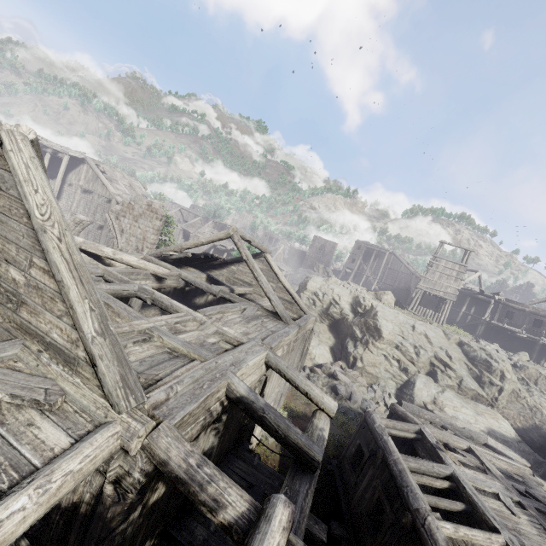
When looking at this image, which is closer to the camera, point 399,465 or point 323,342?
point 399,465

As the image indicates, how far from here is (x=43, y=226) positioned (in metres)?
4.30

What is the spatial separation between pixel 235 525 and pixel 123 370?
7.99ft

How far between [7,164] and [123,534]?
5979mm

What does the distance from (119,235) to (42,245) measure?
13.6 meters

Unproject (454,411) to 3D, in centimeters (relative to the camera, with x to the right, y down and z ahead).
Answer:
(1198, 916, 1805)

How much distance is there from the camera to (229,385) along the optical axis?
18.8 ft

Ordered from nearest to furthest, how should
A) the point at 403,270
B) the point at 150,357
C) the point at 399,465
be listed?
the point at 150,357 < the point at 399,465 < the point at 403,270

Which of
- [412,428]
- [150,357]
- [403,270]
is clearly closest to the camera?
[150,357]

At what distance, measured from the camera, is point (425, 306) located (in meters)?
37.8

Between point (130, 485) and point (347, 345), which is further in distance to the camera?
point (347, 345)

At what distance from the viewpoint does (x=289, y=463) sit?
11398 mm

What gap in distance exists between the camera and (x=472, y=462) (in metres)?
10.1

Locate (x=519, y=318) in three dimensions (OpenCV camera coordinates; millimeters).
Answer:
(26844, 4961, 29672)

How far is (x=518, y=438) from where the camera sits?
19.1m

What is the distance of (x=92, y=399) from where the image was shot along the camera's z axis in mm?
3816

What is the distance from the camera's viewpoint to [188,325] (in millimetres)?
8008

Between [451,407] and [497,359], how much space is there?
6351 mm

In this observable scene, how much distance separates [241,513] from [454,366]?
74.7 feet

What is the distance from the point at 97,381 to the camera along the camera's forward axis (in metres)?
3.90

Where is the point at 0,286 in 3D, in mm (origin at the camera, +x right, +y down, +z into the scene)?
(-4633, 225, 4641)

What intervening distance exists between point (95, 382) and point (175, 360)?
203 centimetres

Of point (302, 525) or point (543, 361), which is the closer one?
point (302, 525)
